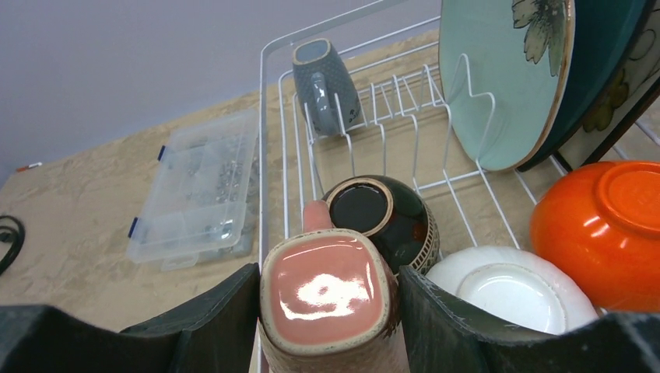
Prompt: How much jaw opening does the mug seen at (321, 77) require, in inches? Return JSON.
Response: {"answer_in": 2.4}

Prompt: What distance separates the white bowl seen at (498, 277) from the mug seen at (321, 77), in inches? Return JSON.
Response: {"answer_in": 9.8}

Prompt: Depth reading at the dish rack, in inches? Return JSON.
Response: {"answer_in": 15.4}

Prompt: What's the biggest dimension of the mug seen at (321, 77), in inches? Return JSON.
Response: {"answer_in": 4.0}

